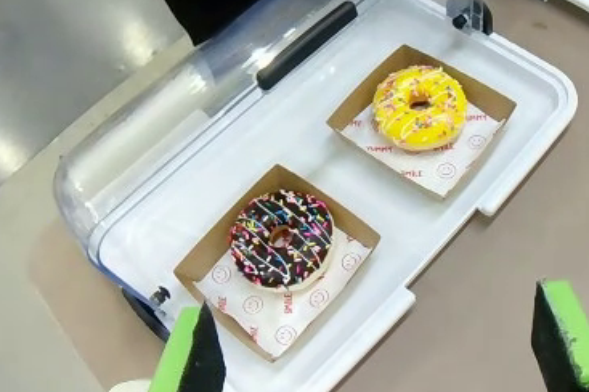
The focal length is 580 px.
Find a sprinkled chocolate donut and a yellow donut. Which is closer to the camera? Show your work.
Sprinkled chocolate donut: at (281, 236), depth ≈ 49.7 cm
Yellow donut: at (421, 103), depth ≈ 57.8 cm
Compare the depths: 49.7 < 57.8
Closer: sprinkled chocolate donut
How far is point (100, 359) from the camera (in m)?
0.49
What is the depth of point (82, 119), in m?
1.83
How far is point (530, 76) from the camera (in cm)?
58.9
